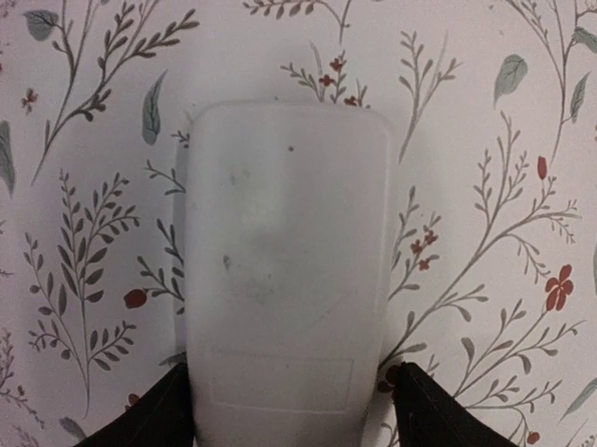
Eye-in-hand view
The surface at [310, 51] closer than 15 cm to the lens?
yes
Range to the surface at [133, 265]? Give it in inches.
3.7 in
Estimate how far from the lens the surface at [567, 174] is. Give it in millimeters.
91 mm
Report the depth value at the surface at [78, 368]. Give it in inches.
3.8 in
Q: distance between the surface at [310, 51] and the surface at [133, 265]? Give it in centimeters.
8.9 cm
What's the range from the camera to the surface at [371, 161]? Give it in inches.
2.9 in
